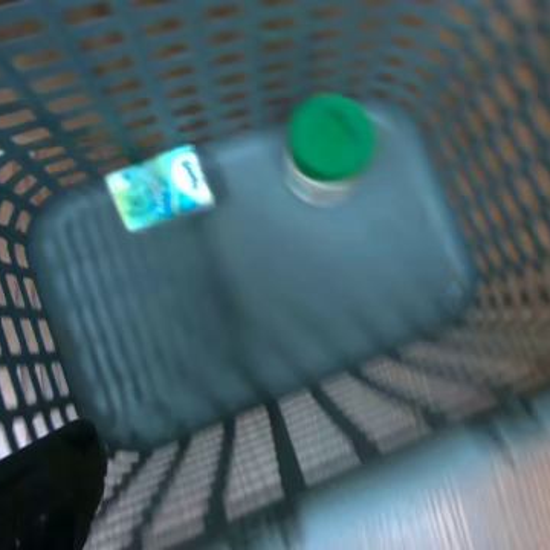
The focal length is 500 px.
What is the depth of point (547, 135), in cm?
31.8
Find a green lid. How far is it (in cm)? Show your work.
Location: (330, 127)
Opposite edges: (289, 137), (375, 137)
Size in the image = 375 - 289 = 86 px
Actual size ≈ 6.6 cm
Depth = focal length * actual size / size in the image = 500 * 6.6 / 86 = 38.4 cm
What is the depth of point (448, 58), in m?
0.38
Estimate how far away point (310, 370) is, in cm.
43.2
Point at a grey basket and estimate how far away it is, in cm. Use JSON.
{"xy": [22, 93], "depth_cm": 29.7}
